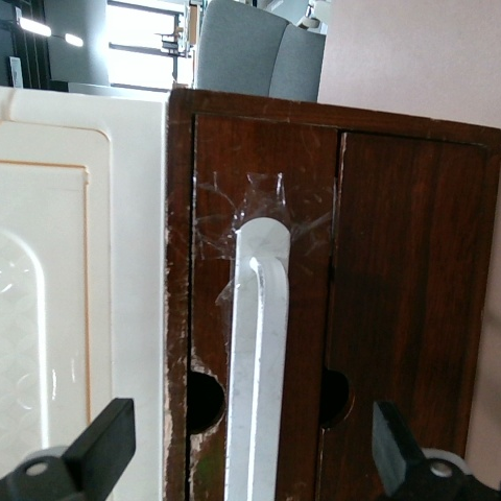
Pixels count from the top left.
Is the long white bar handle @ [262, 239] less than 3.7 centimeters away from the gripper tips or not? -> no
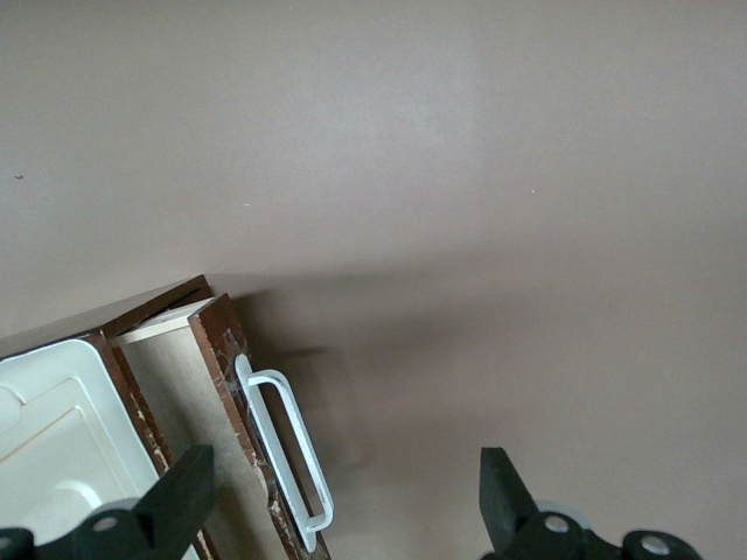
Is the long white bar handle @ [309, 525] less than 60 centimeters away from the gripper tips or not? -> yes
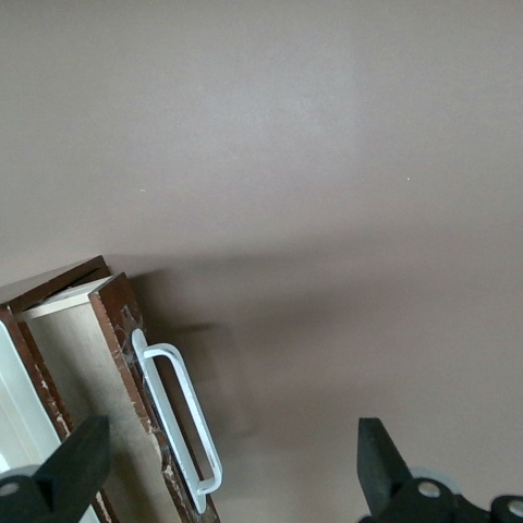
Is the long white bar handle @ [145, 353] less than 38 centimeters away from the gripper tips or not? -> yes
